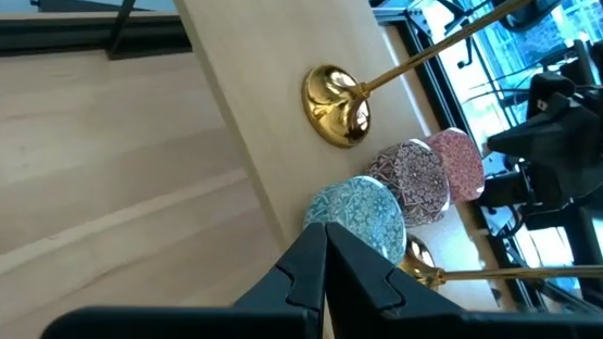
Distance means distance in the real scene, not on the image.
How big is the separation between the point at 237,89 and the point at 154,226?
0.161 m

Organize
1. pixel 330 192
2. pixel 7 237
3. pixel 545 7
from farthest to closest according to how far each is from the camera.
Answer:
pixel 545 7 > pixel 7 237 > pixel 330 192

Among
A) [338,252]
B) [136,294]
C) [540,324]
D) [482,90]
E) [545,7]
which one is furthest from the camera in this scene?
[482,90]

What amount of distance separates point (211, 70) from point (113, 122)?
0.489 feet

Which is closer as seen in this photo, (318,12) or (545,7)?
(318,12)

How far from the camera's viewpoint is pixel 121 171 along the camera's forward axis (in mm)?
301

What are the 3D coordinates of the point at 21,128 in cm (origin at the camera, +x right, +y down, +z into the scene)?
(-21.8, -3.2, 26.3)

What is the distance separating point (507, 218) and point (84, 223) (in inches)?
26.57

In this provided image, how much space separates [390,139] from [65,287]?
0.929 ft

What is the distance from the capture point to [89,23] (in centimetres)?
30.1

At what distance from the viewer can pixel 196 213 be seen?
33.3 cm

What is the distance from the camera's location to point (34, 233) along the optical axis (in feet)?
0.823

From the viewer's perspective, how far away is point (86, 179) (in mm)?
283

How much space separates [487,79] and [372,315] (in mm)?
3351

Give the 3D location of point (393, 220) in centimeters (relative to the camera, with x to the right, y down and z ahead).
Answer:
(5.5, 3.1, 21.4)

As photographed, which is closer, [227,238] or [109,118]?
[109,118]

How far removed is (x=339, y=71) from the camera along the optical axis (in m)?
0.275

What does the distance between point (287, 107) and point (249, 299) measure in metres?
0.192

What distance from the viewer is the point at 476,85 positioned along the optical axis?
278.6 centimetres

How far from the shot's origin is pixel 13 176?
25.3 centimetres

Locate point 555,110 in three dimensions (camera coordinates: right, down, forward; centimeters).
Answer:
(25.0, -5.8, 35.3)

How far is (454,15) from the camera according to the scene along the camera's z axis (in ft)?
8.708

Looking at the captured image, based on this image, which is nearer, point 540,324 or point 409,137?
point 540,324
